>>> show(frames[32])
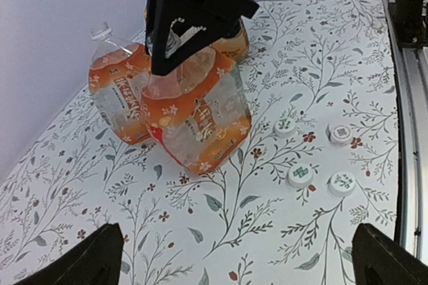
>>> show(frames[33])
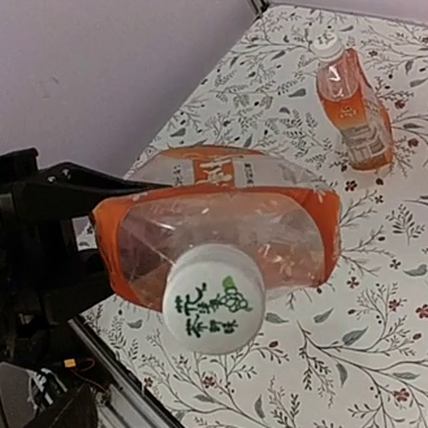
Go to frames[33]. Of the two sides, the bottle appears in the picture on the right.
